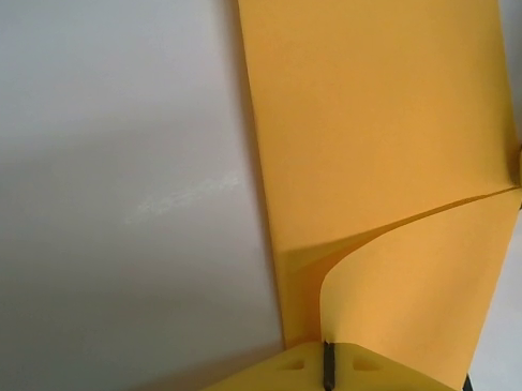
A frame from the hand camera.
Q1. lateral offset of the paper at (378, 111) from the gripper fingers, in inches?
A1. 0.5 in to the right

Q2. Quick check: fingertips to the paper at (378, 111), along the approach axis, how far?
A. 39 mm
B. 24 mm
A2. A

